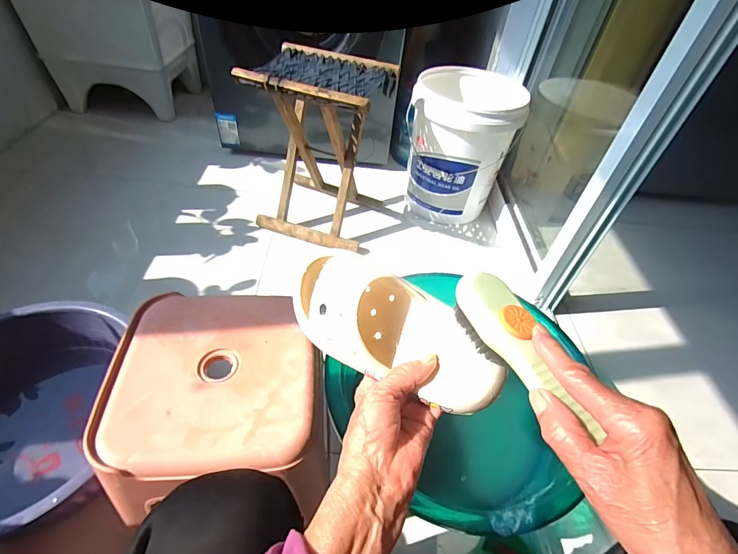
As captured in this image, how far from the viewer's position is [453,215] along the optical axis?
1202mm

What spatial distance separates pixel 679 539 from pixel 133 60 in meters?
1.83

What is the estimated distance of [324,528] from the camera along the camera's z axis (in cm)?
24.0

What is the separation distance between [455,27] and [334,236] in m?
1.03

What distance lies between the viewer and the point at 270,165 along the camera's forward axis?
53.71 inches

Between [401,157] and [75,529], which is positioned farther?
[401,157]

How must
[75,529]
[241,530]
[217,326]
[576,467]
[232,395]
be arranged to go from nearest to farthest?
[576,467] < [241,530] < [232,395] < [217,326] < [75,529]

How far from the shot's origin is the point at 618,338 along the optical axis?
0.91 m

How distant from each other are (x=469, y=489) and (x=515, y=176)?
916 millimetres

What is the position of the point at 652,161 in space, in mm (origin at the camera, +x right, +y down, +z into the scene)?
(499, -204, 682)

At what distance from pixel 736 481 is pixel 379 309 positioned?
0.86 metres

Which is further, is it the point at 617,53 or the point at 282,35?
the point at 282,35

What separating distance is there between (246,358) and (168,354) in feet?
0.31

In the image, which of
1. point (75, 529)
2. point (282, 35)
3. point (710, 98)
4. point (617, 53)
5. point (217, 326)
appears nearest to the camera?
point (217, 326)

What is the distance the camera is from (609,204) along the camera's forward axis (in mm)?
749

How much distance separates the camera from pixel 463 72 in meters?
1.18

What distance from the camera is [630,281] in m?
1.08

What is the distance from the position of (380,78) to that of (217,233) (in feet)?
1.97

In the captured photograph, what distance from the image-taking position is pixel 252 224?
1.13 meters

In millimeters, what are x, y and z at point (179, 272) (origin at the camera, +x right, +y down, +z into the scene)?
(-480, -12, 978)

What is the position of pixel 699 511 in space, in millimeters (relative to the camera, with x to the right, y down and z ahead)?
(156, 111, 183)

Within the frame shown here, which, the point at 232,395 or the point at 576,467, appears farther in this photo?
the point at 232,395

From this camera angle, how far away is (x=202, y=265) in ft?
3.28
